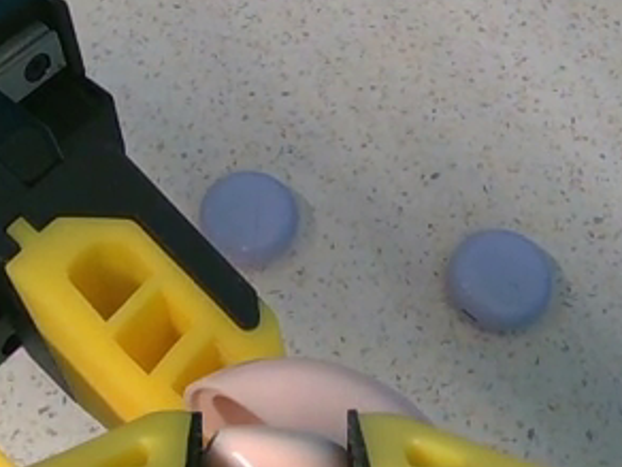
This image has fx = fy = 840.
In this image, the depth of the spot at (586, 9) is roughly four hundred ninety-eight millimetres.
The spot at (1, 139) lies at roughly one hundred twenty-eight millimetres from the camera.
Behind the spot at (7, 303), at a greater camera distance, sits the spot at (363, 224), by two hundred eighty-eight millimetres.
The spot at (258, 457) has a depth from the camera of eighty-six millimetres.
The spot at (224, 220) appears at a camera distance of four hundred thirteen millimetres.
The spot at (520, 393) sits four hundred millimetres from the camera.
